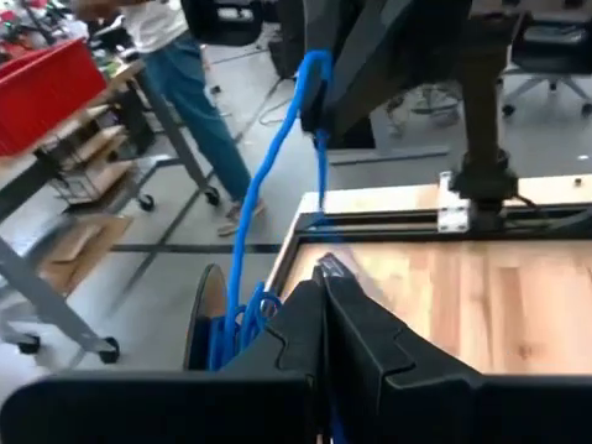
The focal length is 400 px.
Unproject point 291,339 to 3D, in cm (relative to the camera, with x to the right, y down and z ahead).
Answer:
(-0.1, 2.0, 6.9)

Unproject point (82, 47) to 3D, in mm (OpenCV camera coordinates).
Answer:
(-822, -670, 1512)

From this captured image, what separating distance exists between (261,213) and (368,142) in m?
0.820

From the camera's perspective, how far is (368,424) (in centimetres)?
7.0

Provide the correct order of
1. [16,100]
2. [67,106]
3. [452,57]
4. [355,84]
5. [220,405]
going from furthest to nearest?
[67,106]
[16,100]
[452,57]
[355,84]
[220,405]

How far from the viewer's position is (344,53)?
12.9 centimetres

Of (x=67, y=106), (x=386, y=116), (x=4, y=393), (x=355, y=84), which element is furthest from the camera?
(x=386, y=116)

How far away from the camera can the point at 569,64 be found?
167 millimetres

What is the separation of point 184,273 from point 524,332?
5.979 ft

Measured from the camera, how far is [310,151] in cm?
279.1

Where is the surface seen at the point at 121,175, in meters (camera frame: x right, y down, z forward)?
(-1.031, -0.278, 2.341)

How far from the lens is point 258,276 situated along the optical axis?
1.958 meters

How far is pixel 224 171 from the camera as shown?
7.306 feet

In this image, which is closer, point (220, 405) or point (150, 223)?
point (220, 405)

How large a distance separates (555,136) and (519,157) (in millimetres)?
234

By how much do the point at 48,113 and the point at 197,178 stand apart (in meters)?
1.113

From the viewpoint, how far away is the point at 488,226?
28.49 inches

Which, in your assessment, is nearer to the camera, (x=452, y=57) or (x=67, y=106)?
(x=452, y=57)

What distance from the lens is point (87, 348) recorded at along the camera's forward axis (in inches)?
68.26

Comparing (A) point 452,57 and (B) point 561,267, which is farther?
(B) point 561,267

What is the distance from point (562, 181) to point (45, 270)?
1.888 metres

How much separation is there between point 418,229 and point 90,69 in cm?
143.6

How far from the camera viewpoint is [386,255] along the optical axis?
0.773m
